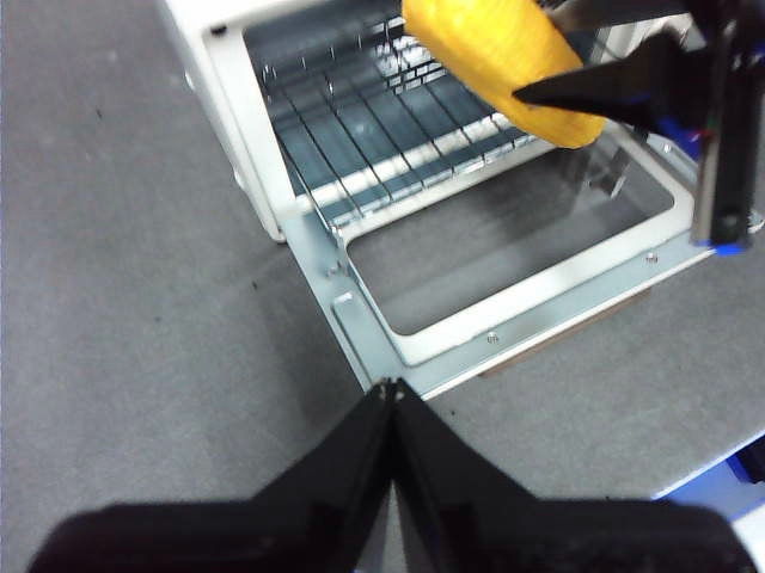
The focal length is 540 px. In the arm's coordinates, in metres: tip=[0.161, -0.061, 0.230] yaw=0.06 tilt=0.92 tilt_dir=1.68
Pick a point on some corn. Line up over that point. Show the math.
Corn: pixel (502, 54)
Where the gripper would land: (419, 547)
Error right in the picture ≈ 0.052 m
Error up in the picture ≈ 0.206 m
Picture right, in the arm's axes = (cos(yaw), sin(yaw)) = (cos(0.06), sin(0.06)) = (0.998, 0.060)
Picture up, in the arm's axes = (-sin(yaw), cos(yaw)) = (-0.060, 0.998)
Move = error right × picture right + error up × picture up = 0.052 × (0.998, 0.060) + 0.206 × (-0.060, 0.998) = (0.040, 0.209) m
Target = tip + move = (0.161, -0.061) + (0.040, 0.209) = (0.201, 0.148) m
Distance to move = √(0.040² + 0.209²) = 0.213 m
Already lined up (within 0.02 m)? 0.213 ≥ 0.02, so no
